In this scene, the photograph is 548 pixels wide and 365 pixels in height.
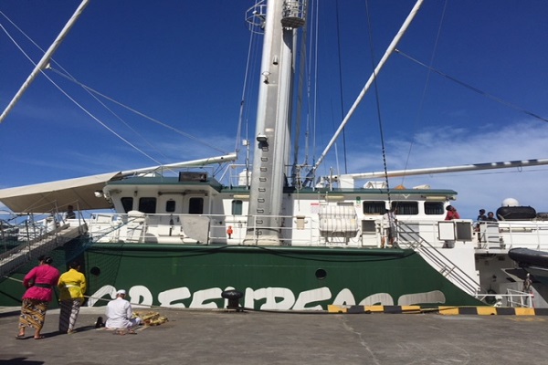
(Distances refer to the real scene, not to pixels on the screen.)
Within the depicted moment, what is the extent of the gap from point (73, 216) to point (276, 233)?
814 centimetres

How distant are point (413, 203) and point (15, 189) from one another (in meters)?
17.5

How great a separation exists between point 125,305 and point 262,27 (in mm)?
12564

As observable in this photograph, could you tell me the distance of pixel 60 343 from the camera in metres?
7.53

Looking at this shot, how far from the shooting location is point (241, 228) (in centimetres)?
1503

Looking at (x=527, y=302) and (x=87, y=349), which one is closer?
(x=87, y=349)

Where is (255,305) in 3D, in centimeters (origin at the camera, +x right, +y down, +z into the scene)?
(-55, 360, 1296)

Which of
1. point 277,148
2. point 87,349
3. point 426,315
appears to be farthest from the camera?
point 277,148

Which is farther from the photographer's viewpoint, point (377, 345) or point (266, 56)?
point (266, 56)

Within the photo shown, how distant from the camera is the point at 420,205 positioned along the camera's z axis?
55.0 feet

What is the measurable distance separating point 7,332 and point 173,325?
316 cm

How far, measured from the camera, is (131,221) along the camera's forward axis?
14477mm

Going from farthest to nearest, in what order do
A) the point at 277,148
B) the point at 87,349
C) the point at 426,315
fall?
1. the point at 277,148
2. the point at 426,315
3. the point at 87,349

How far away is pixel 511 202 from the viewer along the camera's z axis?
19.2 metres

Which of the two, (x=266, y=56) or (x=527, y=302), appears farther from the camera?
(x=266, y=56)

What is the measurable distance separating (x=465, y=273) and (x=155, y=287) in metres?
9.39

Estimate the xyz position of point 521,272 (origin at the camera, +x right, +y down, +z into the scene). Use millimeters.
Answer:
(7643, 2773, 13625)

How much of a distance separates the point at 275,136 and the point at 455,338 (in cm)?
865

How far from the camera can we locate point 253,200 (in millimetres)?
14328

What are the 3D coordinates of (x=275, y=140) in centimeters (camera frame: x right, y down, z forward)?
(5, -141, 1471)

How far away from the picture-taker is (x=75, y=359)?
6.20 meters

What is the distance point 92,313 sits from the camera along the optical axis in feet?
38.6

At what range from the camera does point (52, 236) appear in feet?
43.4
